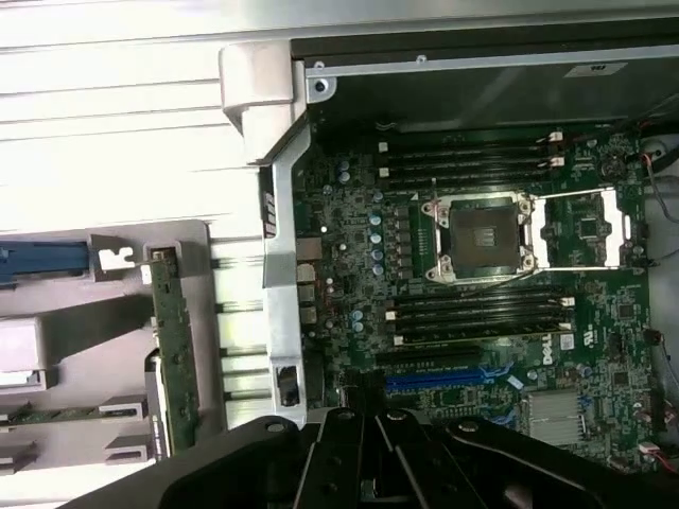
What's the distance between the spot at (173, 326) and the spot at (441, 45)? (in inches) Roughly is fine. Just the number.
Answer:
10
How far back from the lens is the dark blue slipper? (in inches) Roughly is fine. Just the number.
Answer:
not found
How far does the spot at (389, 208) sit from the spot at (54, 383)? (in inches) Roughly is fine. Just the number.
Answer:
13
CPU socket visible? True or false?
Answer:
true
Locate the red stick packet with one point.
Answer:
no red stick packet in this image
